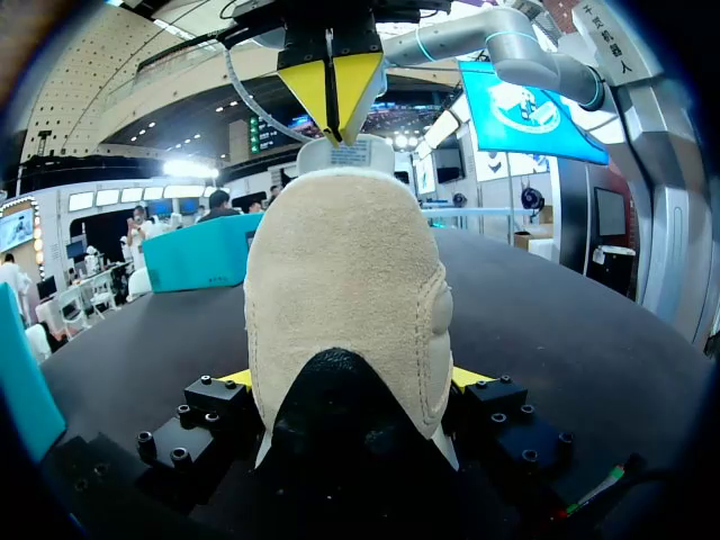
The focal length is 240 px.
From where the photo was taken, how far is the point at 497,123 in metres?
1.018

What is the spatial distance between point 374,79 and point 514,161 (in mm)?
4057

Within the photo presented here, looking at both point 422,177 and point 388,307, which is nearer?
point 388,307

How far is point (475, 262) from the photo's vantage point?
0.417 m

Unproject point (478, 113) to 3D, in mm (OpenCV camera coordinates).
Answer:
(722, -972, 1040)

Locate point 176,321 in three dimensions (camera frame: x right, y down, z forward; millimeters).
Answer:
(-280, 70, 284)

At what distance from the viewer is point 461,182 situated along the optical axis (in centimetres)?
504.9

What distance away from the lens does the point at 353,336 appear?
2.28 inches

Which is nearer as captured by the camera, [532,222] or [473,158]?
[532,222]

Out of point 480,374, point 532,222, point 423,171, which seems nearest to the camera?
point 480,374

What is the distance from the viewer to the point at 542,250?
147.8 centimetres

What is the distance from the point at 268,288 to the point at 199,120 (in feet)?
23.075

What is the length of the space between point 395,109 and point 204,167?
534.1 centimetres

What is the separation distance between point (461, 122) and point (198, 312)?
5885 millimetres

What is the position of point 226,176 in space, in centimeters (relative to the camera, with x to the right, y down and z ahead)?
(-376.5, -286.4, 566.4)

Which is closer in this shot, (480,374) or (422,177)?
(480,374)

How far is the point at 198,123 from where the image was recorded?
420.7cm

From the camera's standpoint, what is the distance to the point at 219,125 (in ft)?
15.887

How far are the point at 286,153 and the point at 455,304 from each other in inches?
272.58

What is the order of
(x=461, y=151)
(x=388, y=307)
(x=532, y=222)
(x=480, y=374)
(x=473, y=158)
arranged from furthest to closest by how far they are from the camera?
(x=461, y=151) > (x=473, y=158) > (x=532, y=222) > (x=480, y=374) > (x=388, y=307)

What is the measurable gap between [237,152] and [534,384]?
285.59 inches

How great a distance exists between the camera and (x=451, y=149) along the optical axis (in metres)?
4.926

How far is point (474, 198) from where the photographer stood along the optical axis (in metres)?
4.642
